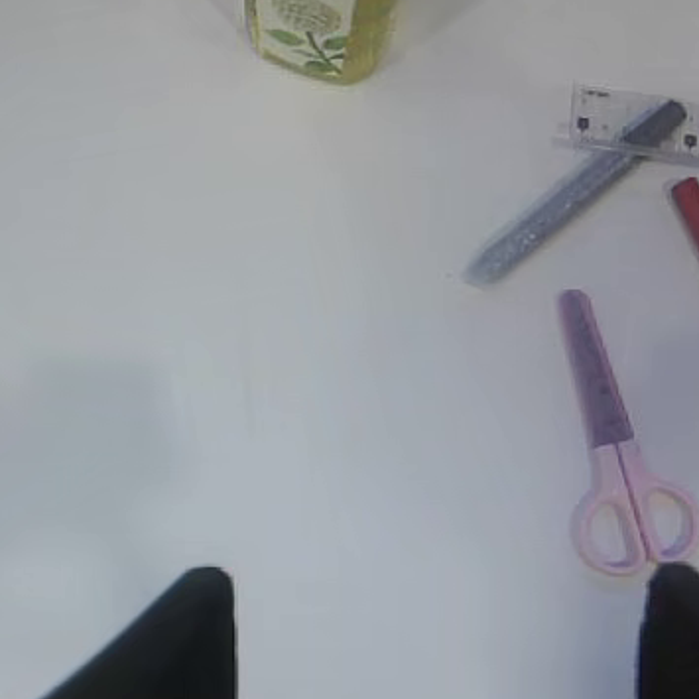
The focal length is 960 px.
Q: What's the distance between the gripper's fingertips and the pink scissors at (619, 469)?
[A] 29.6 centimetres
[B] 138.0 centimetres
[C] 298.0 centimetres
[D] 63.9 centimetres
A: [A] 29.6 centimetres
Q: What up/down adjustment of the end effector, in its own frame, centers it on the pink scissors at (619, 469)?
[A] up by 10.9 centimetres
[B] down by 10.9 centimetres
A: [B] down by 10.9 centimetres
